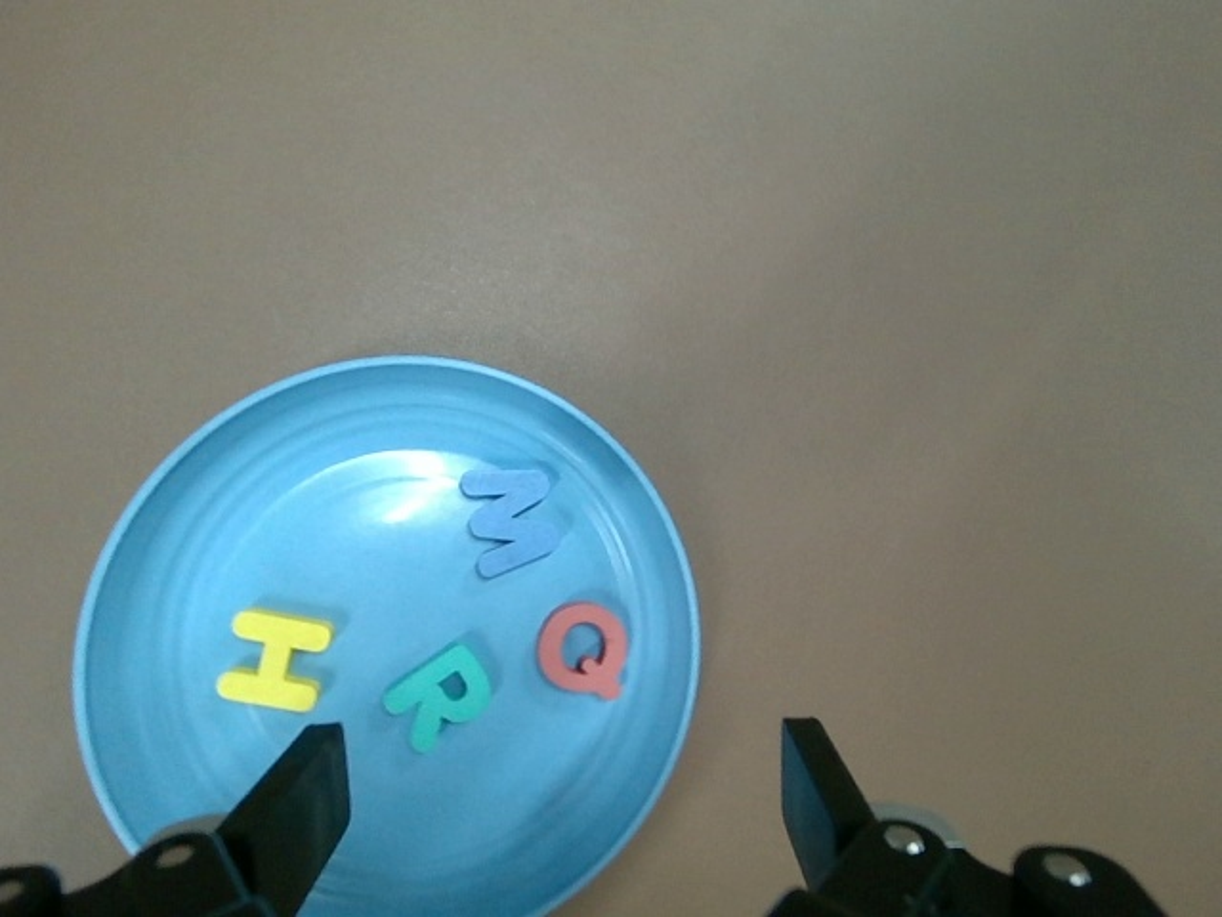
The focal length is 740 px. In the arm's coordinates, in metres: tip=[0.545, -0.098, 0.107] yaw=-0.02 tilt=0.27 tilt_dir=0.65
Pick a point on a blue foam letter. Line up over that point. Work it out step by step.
Blue foam letter: at (531, 539)
Going straight down, the gripper lands at: (520, 640)
Offset right in the picture ≈ 0.004 m
Offset up in the picture ≈ 0.037 m
Picture right, in the arm's axes = (cos(yaw), sin(yaw)) = (cos(-0.02), sin(-0.02)) = (1.000, -0.020)
Picture up, in the arm's axes = (-sin(yaw), cos(yaw)) = (0.020, 1.000)
Move = offset right × picture right + offset up × picture up = 0.004 × (1.000, -0.020) + 0.037 × (0.020, 1.000) = (0.005, 0.037) m
New position = tip + move = (0.545, -0.098) + (0.005, 0.037) = (0.550, -0.061) m
Distance to move = √(0.005² + 0.037²) = 0.037 m
Lined up before the move (within 0.02 m)? 0.037 ≥ 0.02, so no
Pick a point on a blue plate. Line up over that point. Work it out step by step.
Blue plate: at (325, 501)
Going straight down, the gripper lands at: (520, 640)
Offset right in the picture ≈ -0.067 m
Offset up in the picture ≈ 0.052 m
Picture right, in the arm's axes = (cos(yaw), sin(yaw)) = (cos(-0.02), sin(-0.02)) = (1.000, -0.020)
Picture up, in the arm's axes = (-sin(yaw), cos(yaw)) = (0.020, 1.000)
Move = offset right × picture right + offset up × picture up = -0.067 × (1.000, -0.020) + 0.052 × (0.020, 1.000) = (-0.066, 0.053) m
New position = tip + move = (0.545, -0.098) + (-0.066, 0.053) = (0.479, -0.045) m
Distance to move = √((-0.066)² + 0.053²) = 0.085 m
Lined up before the move (within 0.02 m)? 0.085 ≥ 0.02, so no
